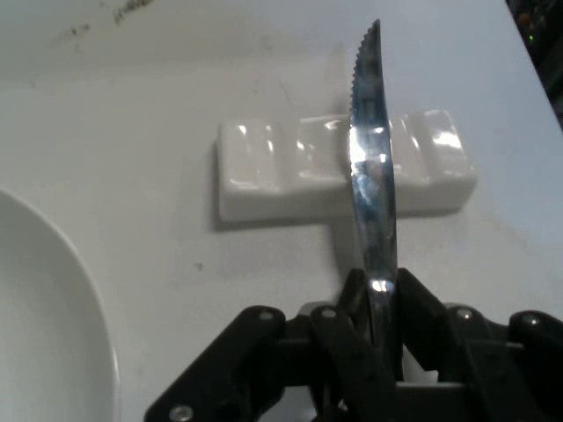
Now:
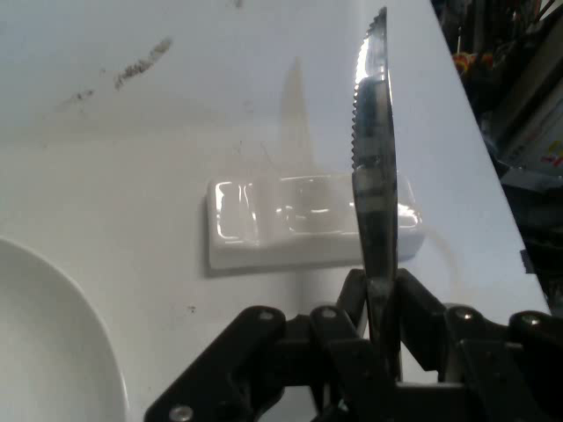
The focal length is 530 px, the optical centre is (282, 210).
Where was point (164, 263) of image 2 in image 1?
[168, 214]
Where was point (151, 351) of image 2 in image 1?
[152, 313]
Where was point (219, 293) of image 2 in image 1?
[231, 248]
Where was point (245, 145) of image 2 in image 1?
[262, 85]
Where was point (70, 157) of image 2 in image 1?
[63, 97]
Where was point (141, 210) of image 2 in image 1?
[142, 156]
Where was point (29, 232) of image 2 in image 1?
[14, 179]
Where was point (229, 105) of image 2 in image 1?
[243, 41]
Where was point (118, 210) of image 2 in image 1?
[116, 155]
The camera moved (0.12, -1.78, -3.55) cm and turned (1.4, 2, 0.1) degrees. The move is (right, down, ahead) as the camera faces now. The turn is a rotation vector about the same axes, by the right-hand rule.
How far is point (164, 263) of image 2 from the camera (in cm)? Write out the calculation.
Same point in image 1: (168, 214)
Lens distortion: small
With the camera's turn undone = (168, 214) rotated by (-1.4, -2, -0.1) degrees = (148, 227)
Disparity in y = 227 − 263 = -36 px
Pixels from centre = 227 − 210 = 17 px
Depth = (focal length × move down − pixels from centre × move ahead) / disparity = (530 × (-1.78) − 17 × (-3.55)) / (-36) = (-943.4 − (-60.35)) / (-36) = -883.05 / (-36) = 24.5 cm
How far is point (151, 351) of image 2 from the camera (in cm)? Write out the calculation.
Same point in image 1: (152, 313)
Lens distortion: small
With the camera's turn undone = (152, 313) rotated by (-1.4, -2, -0.1) degrees = (132, 328)
Disparity in y = 328 − 351 = -23 px
Pixels from centre = 328 − 210 = 118 px
Depth = (focal length × move down − pixels from centre × move ahead) / disparity = (530 × (-1.78) − 118 × (-3.55)) / (-23) = (-943.4 − (-418.9)) / (-23) = -524.5 / (-23) = 22.8 cm
